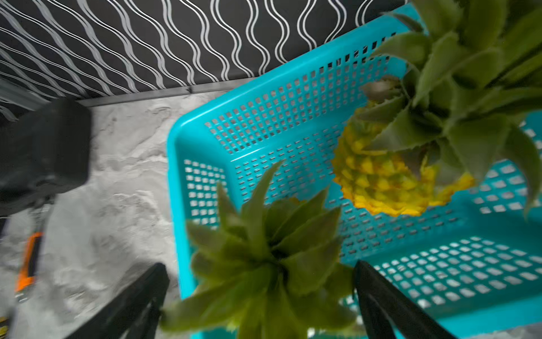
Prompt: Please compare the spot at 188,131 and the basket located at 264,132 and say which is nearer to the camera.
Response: The spot at 188,131 is the nearer one.

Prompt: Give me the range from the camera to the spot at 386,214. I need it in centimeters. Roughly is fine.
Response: It's roughly 25 cm from the lens.

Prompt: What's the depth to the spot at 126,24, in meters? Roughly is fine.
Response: Roughly 0.31 m from the viewpoint.

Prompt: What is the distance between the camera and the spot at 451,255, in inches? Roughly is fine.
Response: I'd estimate 8 in.

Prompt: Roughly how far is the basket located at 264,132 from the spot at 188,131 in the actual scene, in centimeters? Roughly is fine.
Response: Straight line: 11 cm.

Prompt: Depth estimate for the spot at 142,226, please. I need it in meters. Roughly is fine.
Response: Maybe 0.34 m.

